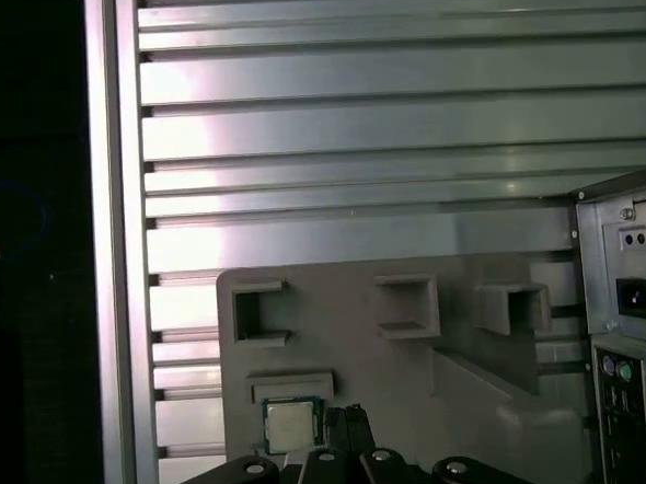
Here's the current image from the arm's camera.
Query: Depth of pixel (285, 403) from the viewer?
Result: From the viewpoint of this photo, pixel (285, 403) is 279 mm away.
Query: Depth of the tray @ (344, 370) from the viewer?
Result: From the viewpoint of this photo, the tray @ (344, 370) is 294 mm away.
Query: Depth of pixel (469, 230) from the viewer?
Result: From the viewpoint of this photo, pixel (469, 230) is 309 mm away.
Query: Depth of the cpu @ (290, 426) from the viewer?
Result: From the viewpoint of this photo, the cpu @ (290, 426) is 277 mm away.
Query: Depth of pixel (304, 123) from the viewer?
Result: From the viewpoint of this photo, pixel (304, 123) is 311 mm away.
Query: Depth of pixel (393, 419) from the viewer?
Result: From the viewpoint of this photo, pixel (393, 419) is 292 mm away.
